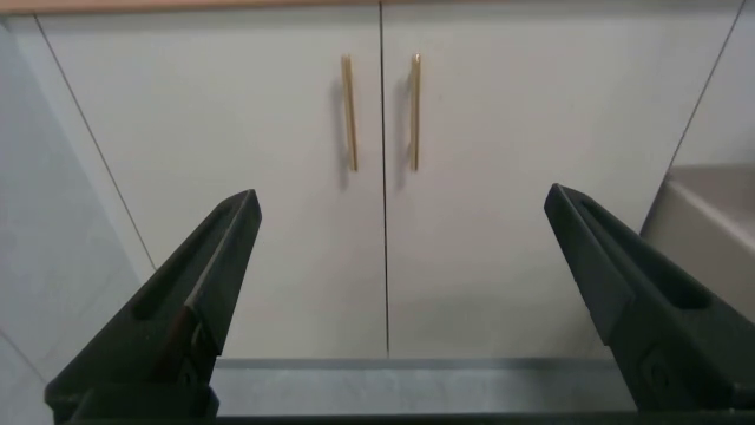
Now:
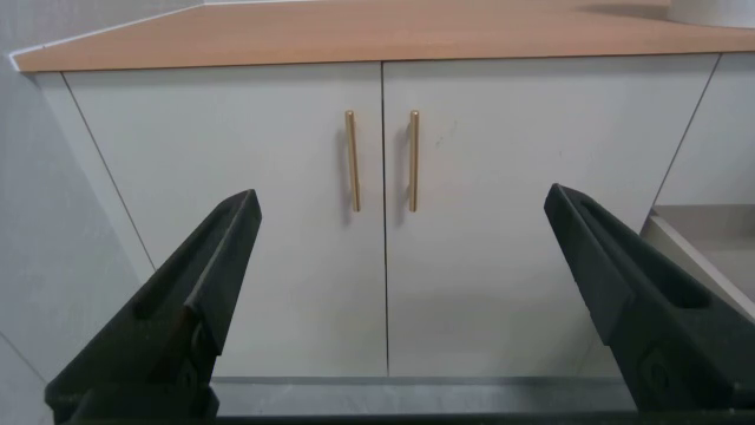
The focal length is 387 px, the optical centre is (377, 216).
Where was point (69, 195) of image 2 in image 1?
[47, 153]
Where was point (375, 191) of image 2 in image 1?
[374, 151]
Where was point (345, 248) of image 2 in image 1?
[342, 215]
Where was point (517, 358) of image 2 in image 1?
[522, 338]
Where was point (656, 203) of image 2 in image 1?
[672, 166]
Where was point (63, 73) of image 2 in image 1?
[36, 17]
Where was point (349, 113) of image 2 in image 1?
[346, 59]
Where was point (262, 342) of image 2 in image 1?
[255, 321]
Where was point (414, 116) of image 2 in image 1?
[416, 63]
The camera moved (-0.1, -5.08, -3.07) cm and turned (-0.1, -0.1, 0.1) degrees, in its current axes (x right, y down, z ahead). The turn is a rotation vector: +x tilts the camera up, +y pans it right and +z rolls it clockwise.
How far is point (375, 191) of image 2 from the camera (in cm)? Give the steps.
In image 1: (374, 151)
Lens distortion: small
With the camera's turn undone = (374, 151) rotated by (0.1, 0.1, -0.1) degrees = (375, 150)
Disparity in y = 150 − 191 = -41 px
Pixels from centre = 150 − 216 = -66 px
Depth = (focal length × move down − pixels from centre × move ahead) / disparity = (387 × (-5.08) − (-66) × (-3.07)) / (-41) = (-1965.96 − 202.62) / (-41) = -2168.58 / (-41) = 52.9 cm
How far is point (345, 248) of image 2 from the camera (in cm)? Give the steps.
In image 1: (342, 215)
Lens distortion: small
With the camera's turn undone = (342, 215) rotated by (0.1, 0.1, -0.1) degrees = (343, 214)
Disparity in y = 214 − 248 = -34 px
Pixels from centre = 214 − 216 = -2 px
Depth = (focal length × move down − pixels from centre × move ahead) / disparity = (387 × (-5.08) − (-2) × (-3.07)) / (-34) = (-1965.96 − 6.14) / (-34) = -1972.1 / (-34) = 58.0 cm
